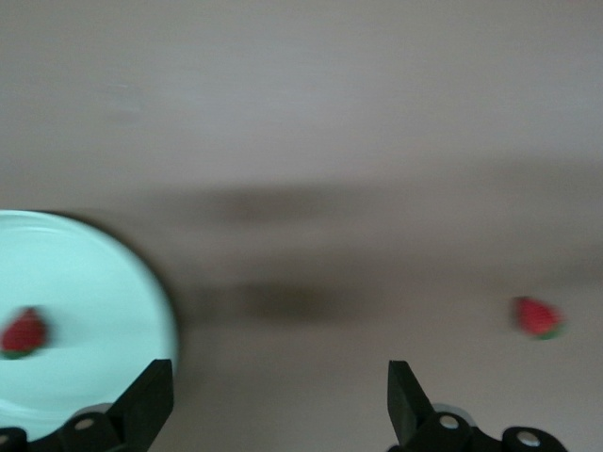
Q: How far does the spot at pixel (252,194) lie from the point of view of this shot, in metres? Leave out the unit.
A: 0.282
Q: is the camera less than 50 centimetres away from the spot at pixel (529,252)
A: Yes.
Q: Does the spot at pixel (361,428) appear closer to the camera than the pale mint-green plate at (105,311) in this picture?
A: No.
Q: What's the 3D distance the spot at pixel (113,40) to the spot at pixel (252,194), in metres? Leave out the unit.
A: 0.142
